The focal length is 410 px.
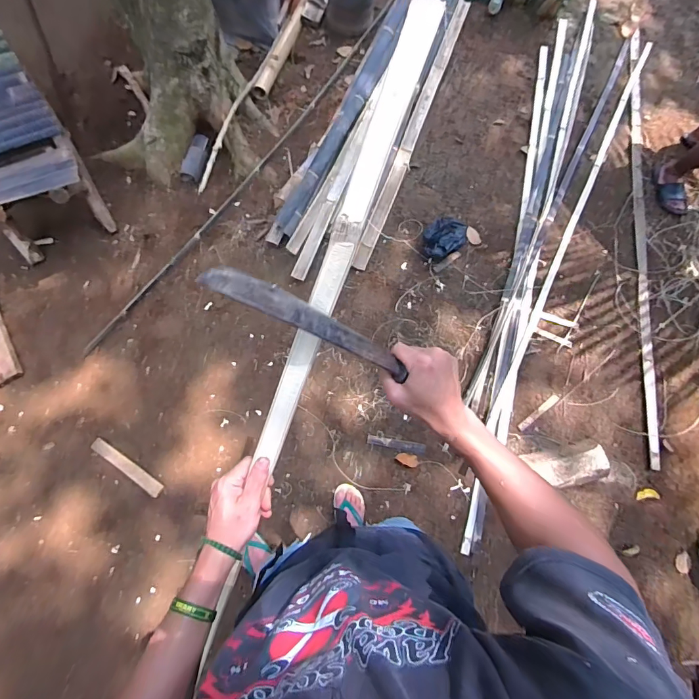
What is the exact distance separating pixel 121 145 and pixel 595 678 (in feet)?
7.860

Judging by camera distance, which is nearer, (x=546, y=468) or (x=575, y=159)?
(x=546, y=468)

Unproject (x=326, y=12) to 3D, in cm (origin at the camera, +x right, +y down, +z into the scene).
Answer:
(-11.3, -168.8, 206.0)

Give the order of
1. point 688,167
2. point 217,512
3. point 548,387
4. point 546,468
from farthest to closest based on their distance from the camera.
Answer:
point 688,167
point 548,387
point 546,468
point 217,512

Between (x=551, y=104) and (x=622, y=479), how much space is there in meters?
1.742

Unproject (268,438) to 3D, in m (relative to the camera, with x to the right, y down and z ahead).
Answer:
(-0.103, 0.114, 0.525)

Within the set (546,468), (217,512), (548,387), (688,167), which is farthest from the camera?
(688,167)

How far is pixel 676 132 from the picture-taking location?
6.615 feet

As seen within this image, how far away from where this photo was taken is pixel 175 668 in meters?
0.431

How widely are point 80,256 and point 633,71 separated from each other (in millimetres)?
2838

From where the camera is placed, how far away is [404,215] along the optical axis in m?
1.801

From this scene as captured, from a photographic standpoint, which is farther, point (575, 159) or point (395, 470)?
point (575, 159)

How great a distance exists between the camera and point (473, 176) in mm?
1882

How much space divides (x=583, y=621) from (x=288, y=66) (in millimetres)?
2433

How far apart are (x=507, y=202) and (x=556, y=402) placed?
897 mm

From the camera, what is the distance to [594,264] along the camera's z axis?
1.755m

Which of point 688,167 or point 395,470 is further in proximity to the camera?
point 688,167

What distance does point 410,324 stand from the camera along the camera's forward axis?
1.632 metres

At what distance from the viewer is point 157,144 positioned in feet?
6.176

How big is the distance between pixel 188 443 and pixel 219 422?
129mm

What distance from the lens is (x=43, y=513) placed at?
1467mm

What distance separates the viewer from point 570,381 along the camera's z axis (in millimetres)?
1589

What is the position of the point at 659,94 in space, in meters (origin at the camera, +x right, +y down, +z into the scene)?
(1.541, -1.264, 2.043)
